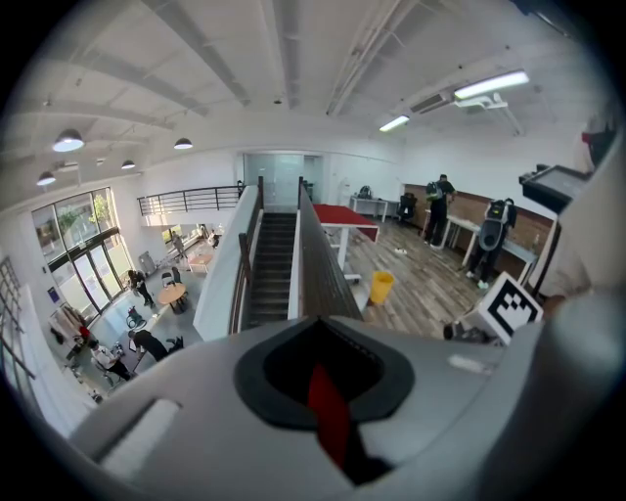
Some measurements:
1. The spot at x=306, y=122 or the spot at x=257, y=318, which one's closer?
The spot at x=257, y=318.
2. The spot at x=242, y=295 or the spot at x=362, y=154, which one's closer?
The spot at x=242, y=295.
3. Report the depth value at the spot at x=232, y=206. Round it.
409 cm.
